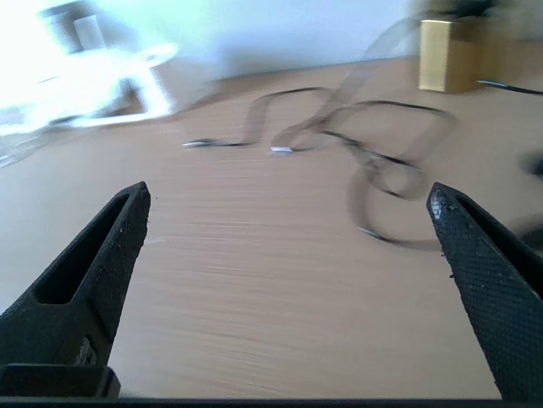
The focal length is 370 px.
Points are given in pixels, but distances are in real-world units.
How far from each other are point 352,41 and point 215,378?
1.771 ft

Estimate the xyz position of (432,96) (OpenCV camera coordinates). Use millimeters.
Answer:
(220, -147, 504)

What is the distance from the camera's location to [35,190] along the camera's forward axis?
0.64m

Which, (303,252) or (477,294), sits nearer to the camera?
(477,294)

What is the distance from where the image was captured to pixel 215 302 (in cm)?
38.9

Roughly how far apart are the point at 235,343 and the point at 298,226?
147 mm

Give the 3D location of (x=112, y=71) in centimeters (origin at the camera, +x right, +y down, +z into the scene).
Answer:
(-32.0, -26.6, 72.1)

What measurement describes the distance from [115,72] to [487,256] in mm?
804

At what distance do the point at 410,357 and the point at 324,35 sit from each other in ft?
1.66

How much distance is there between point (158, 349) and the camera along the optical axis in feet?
1.22

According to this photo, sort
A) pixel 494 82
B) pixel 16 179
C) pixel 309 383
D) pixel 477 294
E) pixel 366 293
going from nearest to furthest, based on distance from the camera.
1. pixel 477 294
2. pixel 309 383
3. pixel 366 293
4. pixel 494 82
5. pixel 16 179

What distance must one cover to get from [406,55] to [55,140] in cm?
68.7

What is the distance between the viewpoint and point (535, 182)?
37.9 cm

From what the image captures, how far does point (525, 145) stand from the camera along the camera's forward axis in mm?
411

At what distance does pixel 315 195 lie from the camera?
0.45 metres

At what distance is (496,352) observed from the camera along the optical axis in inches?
3.35

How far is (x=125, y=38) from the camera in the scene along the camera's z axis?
27.14 inches

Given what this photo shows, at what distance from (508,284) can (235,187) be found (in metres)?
0.43

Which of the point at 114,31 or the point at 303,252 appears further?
the point at 114,31

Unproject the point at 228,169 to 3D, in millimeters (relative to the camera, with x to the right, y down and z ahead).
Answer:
(-63, -49, 524)

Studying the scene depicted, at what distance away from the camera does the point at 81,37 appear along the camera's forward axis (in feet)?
2.31

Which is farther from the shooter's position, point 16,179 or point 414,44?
point 16,179

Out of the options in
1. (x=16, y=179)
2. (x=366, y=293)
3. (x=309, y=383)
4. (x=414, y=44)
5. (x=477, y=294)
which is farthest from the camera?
(x=16, y=179)
